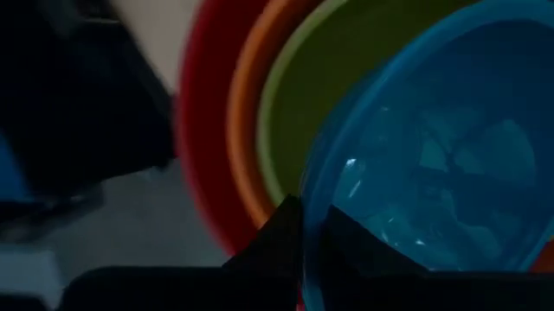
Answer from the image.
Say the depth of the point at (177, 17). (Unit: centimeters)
about 24.7 cm

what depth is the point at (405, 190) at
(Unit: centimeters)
about 13.1 cm

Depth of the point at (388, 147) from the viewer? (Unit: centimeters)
about 12.5 cm

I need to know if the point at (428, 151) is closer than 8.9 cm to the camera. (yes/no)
no

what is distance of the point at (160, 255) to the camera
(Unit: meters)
about 1.126 m

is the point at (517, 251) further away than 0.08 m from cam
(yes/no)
yes

